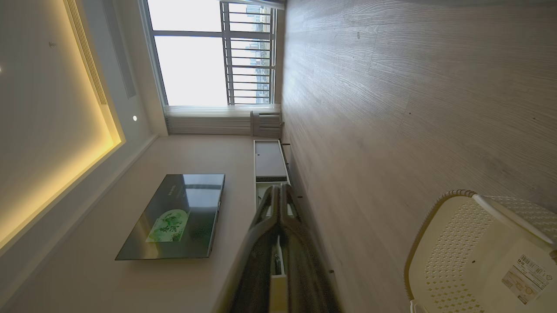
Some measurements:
Prompt: Where in the image can you see the television?
Response: (x=174, y=217)

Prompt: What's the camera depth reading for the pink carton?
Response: This image doesn't seem to have a pink carton in it.

